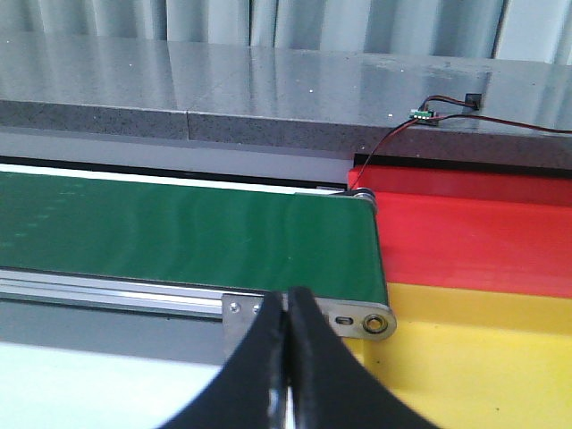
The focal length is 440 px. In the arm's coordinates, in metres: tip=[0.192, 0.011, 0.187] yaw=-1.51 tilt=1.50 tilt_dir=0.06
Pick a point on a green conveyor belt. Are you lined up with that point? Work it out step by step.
Green conveyor belt: pixel (110, 228)
Spot straight below the gripper: below the picture
Error right in the picture ≈ -0.143 m
Error up in the picture ≈ 0.222 m
Picture right, in the arm's axes = (cos(yaw), sin(yaw)) = (cos(-1.51), sin(-1.51)) = (0.061, -0.998)
Picture up, in the arm's axes = (-sin(yaw), cos(yaw)) = (0.998, 0.061)
Move = error right × picture right + error up × picture up = -0.143 × (0.061, -0.998) + 0.222 × (0.998, 0.061) = (0.213, 0.156) m
Target = tip + move = (0.192, 0.011) + (0.213, 0.156) = (0.405, 0.167) m
Distance to move = √(0.213² + 0.156²) = 0.264 m
Lined up (within 0.02 m)? 0.264 ≥ 0.02, so no
